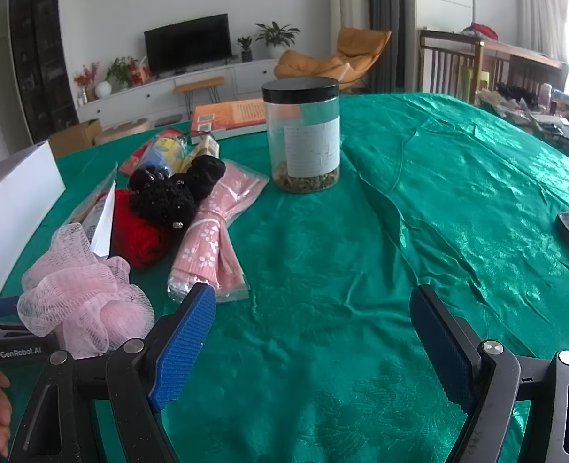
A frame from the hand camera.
Could you estimate how far the spot at 410,327 is from the camera? Estimated at 179mm.
Depth ordering question: the spot at 337,98 in front of the spot at 339,269 relative to the camera? Write 1 for yes and 0 for no. 0
Let me know the depth of the spot at 386,442. 122mm or so.
Give the depth of the spot at 522,104 relative to the camera. Roughly 652mm from the viewpoint.
What is the distance between the camera and the spot at 538,203? Its depth is about 256mm.
what depth is the spot at 140,243 at It's 231mm away.
Measure the straight-line distance from the spot at 140,243 to the spot at 339,269. About 172mm, straight-line.
Now find how far the spot at 337,98 is from the spot at 386,442. 303mm or so.
